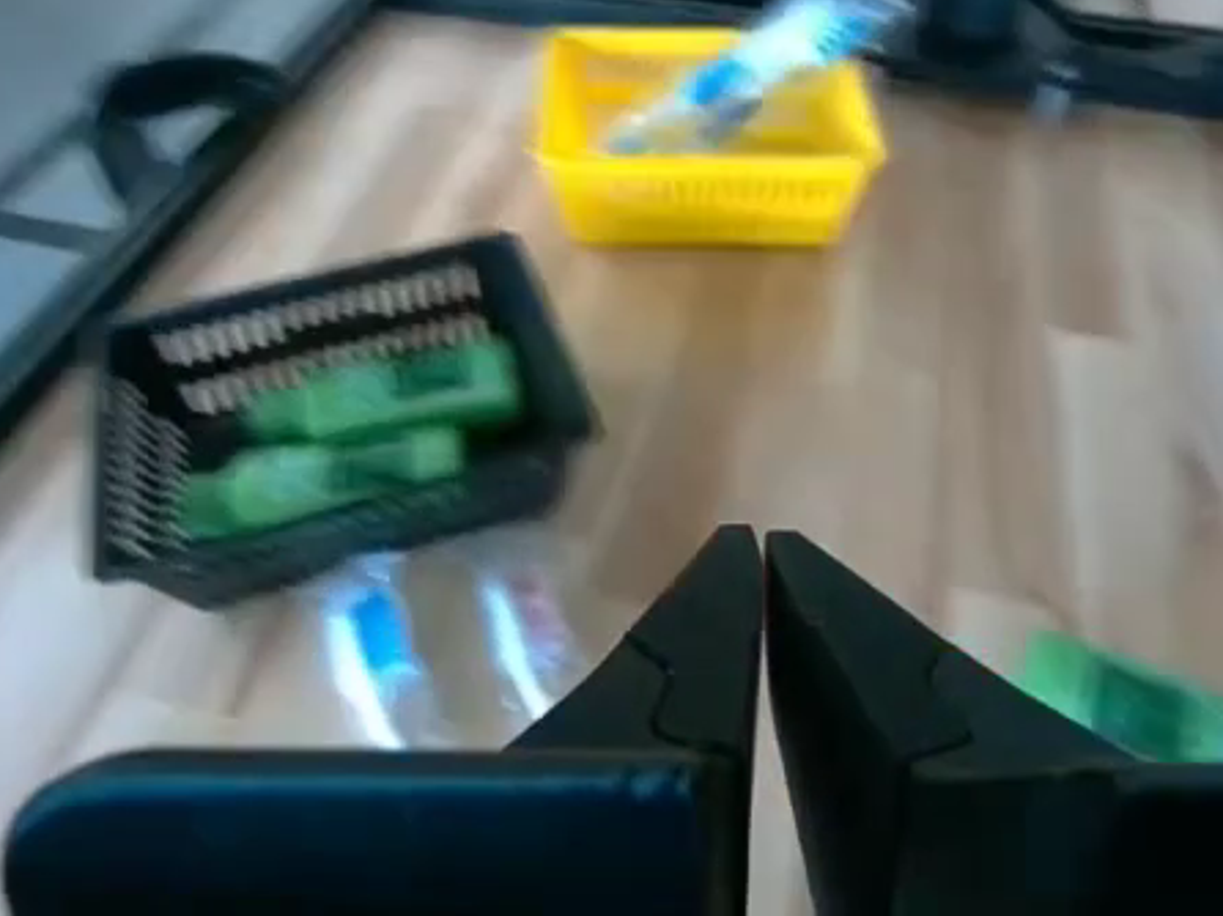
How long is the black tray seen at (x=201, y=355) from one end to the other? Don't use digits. sixteen centimetres
